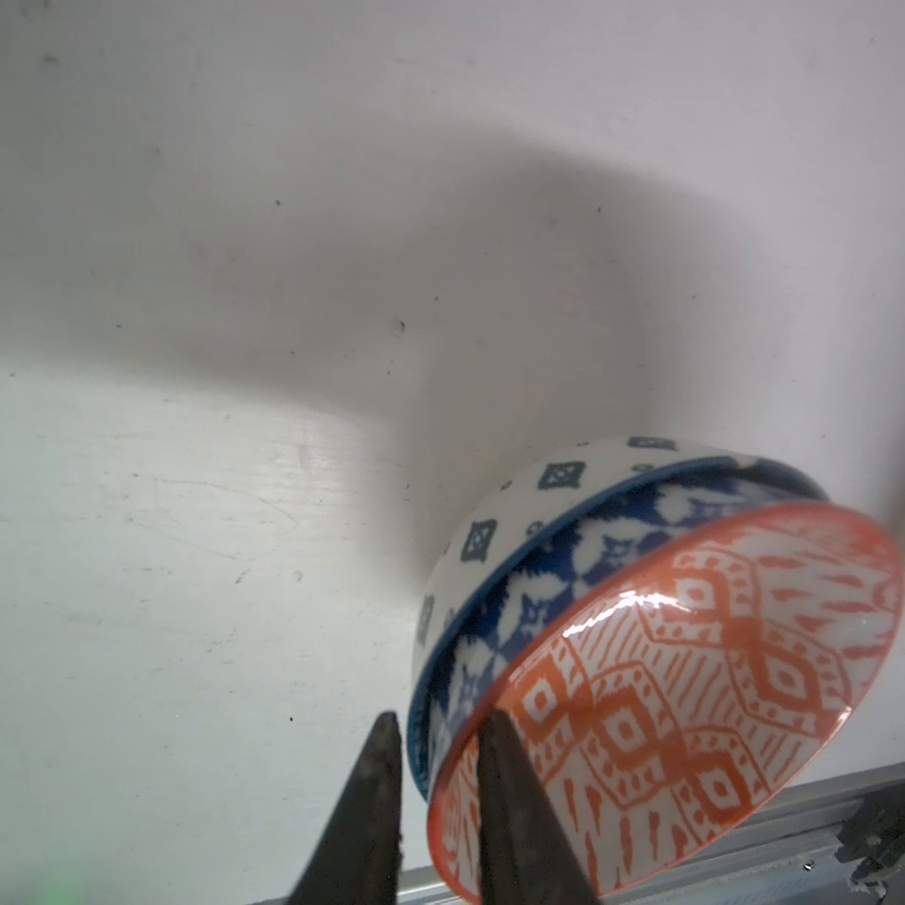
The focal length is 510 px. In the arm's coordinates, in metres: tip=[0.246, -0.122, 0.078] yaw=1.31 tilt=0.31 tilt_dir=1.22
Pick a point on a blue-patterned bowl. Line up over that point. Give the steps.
Blue-patterned bowl: pixel (476, 654)
Going straight down, the gripper lands at: (444, 733)
Gap right in the image ≈ 0.006 m
Gap up in the image ≈ 0.015 m
Image right, in the arm's axes = (cos(yaw), sin(yaw)) = (cos(1.31), sin(1.31)) = (0.258, 0.966)
Image up, in the arm's axes = (-sin(yaw), cos(yaw)) = (-0.966, 0.258)
Move = gap right × image right + gap up × image up = 0.006 × (0.258, 0.966) + 0.015 × (-0.966, 0.258) = (-0.013, 0.010) m
Target = tip + move = (0.246, -0.122) + (-0.013, 0.010) = (0.233, -0.112) m
Length of the move = √((-0.013)² + 0.010²) = 0.016 m
Lined up to begin with (within 0.02 m)? 0.016 < 0.02, so yes
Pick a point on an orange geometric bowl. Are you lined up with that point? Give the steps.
Orange geometric bowl: pixel (702, 673)
Going straight down, the gripper lands at: (444, 733)
Gap right in the image ≈ 0.087 m
Gap up in the image ≈ -0.041 m (measured in the arm's xy plane; from this camera angle, the point appears above the landing spot)
Image right, in the arm's axes = (cos(yaw), sin(yaw)) = (cos(1.31), sin(1.31)) = (0.258, 0.966)
Image up, in the arm's axes = (-sin(yaw), cos(yaw)) = (-0.966, 0.258)
Move = gap right × image right + gap up × image up = 0.087 × (0.258, 0.966) + (-0.041) × (-0.966, 0.258) = (0.062, 0.073) m
Target = tip + move = (0.246, -0.122) + (0.062, 0.073) = (0.308, -0.049) m
Length of the move = √(0.062² + 0.073²) = 0.096 m
Lined up (within 0.02 m)? 0.096 ≥ 0.02, so no
